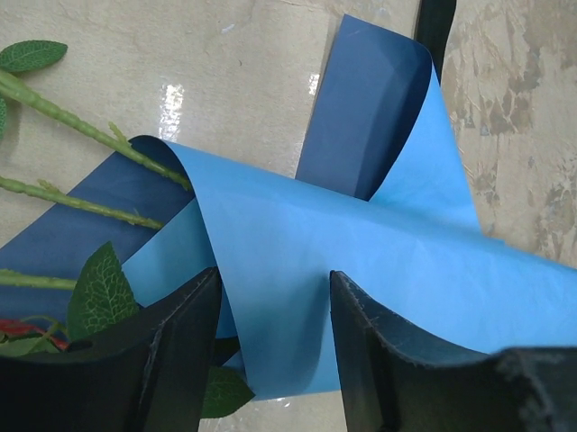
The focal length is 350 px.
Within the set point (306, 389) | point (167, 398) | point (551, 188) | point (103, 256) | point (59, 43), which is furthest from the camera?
point (551, 188)

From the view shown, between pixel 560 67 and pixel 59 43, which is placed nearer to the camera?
pixel 59 43

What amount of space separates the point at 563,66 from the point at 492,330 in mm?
243

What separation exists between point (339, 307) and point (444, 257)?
9.9 centimetres

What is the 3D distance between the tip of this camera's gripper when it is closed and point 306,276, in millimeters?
14

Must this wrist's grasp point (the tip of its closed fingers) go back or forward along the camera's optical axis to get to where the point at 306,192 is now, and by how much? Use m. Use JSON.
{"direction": "forward", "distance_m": 0.023}

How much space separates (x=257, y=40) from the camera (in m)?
0.214

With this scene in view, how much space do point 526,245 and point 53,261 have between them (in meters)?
0.333

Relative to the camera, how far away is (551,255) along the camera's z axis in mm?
294

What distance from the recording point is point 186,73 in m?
0.202

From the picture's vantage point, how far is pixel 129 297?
0.421 feet

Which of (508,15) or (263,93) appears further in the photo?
(508,15)

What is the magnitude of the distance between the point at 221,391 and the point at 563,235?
1.020 ft

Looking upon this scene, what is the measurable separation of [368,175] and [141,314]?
0.588 ft

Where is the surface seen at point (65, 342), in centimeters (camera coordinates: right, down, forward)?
(-10.8, 5.8, 16.4)

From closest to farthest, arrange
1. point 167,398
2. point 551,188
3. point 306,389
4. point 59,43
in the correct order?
point 167,398
point 306,389
point 59,43
point 551,188

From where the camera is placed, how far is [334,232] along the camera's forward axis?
0.539ft

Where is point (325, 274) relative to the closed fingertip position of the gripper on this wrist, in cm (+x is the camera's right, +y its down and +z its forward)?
(2.2, 0.1, 0.9)

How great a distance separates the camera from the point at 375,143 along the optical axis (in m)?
0.239

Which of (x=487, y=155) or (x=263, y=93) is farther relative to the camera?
(x=487, y=155)

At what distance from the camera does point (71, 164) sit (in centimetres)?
18.5

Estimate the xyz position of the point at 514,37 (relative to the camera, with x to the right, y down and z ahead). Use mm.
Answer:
(175, -145, 277)

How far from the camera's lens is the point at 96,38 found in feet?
0.614

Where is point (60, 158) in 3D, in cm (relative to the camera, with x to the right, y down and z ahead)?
(-12.3, -3.2, 18.3)

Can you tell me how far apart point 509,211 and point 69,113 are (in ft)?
1.005

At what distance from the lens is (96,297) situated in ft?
0.422

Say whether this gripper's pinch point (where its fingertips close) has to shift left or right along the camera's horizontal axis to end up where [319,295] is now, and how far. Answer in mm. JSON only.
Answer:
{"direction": "right", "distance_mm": 19}
